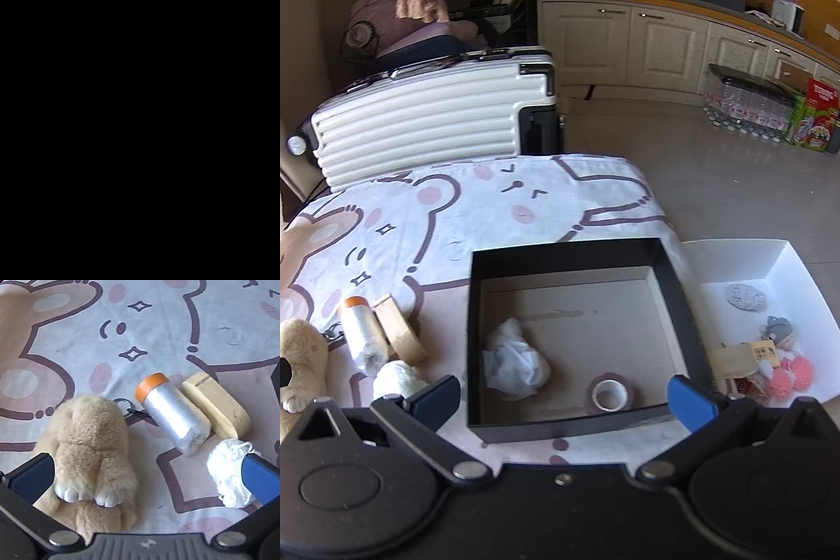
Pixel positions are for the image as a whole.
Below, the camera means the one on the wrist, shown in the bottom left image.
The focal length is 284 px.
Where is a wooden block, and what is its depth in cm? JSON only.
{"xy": [216, 407], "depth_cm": 29.7}
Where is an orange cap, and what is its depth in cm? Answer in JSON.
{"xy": [151, 387], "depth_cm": 31.6}
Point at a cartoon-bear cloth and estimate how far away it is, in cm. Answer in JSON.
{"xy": [73, 325], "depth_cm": 42.7}
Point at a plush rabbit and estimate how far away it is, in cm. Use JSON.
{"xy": [88, 447], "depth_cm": 24.5}
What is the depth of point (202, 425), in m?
0.294
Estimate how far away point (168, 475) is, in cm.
30.0
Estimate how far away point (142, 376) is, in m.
0.368
